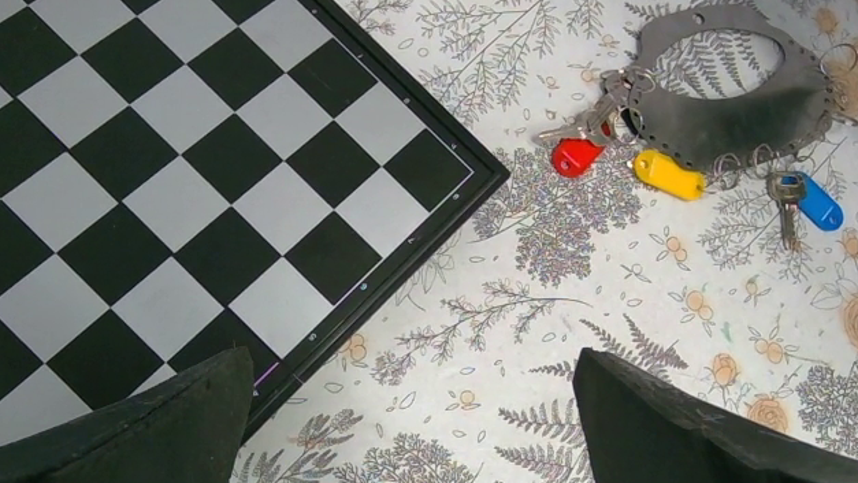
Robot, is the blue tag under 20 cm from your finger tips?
no
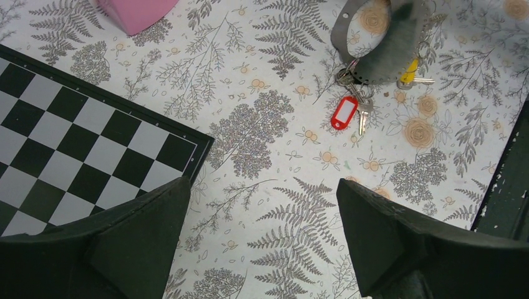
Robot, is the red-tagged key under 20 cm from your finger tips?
no
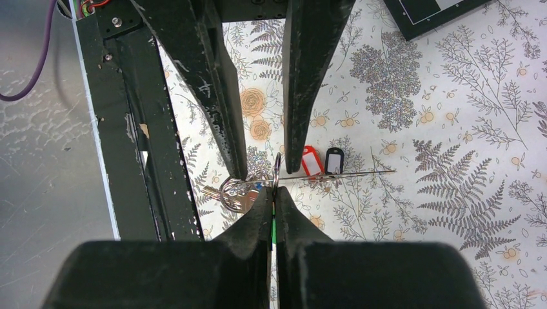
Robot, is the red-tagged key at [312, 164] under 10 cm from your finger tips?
no
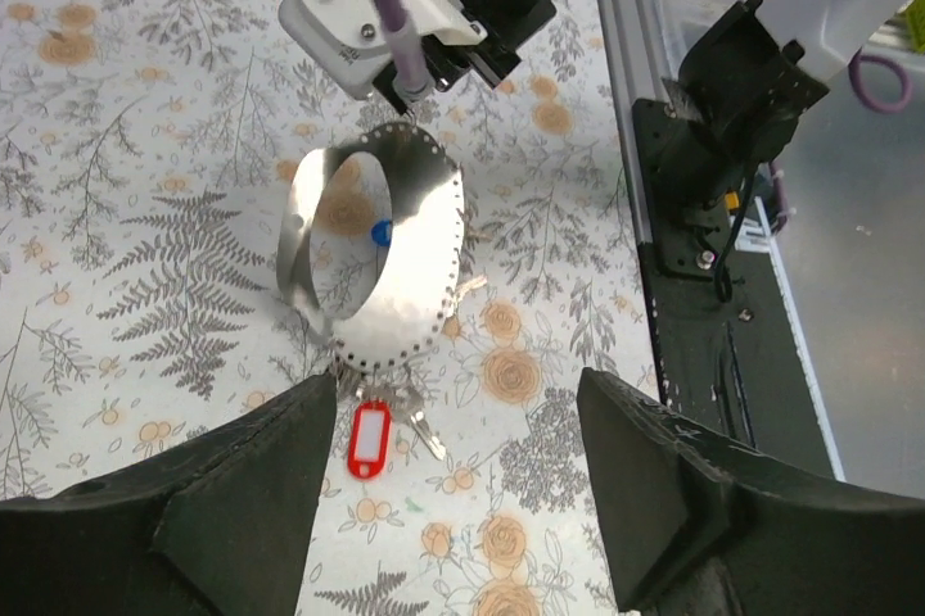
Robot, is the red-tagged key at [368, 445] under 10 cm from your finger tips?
no
